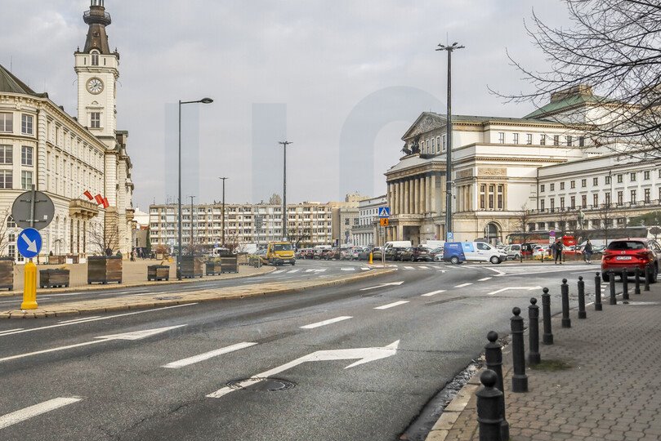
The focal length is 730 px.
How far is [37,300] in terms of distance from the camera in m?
20.8

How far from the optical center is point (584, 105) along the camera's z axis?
37.4 feet

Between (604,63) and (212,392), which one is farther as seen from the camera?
(604,63)

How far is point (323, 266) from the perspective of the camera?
2277 inches

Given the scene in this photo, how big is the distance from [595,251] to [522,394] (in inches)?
2443

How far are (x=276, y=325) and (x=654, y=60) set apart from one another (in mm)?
8089

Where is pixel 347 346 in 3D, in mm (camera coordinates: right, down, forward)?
(265, 1965, 11461)

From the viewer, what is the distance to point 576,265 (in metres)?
51.1

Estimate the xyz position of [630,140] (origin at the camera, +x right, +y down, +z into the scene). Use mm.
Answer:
(4572, -1216, 11304)

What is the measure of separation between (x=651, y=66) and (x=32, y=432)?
8680mm

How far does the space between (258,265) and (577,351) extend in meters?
48.1

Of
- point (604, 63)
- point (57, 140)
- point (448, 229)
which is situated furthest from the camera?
point (57, 140)

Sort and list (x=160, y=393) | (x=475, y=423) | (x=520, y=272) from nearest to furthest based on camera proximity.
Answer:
(x=475, y=423)
(x=160, y=393)
(x=520, y=272)

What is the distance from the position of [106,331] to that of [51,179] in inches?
2437

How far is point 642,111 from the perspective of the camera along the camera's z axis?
10.3 meters

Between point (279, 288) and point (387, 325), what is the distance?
33.9 ft

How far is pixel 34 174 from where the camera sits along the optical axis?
66391 millimetres

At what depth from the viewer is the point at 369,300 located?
2035cm

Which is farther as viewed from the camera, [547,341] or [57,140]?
[57,140]

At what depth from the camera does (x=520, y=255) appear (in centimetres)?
6090

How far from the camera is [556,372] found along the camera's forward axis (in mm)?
8931

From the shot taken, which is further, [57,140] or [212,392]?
[57,140]

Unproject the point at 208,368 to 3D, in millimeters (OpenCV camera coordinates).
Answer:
(-1557, 1895, 9369)
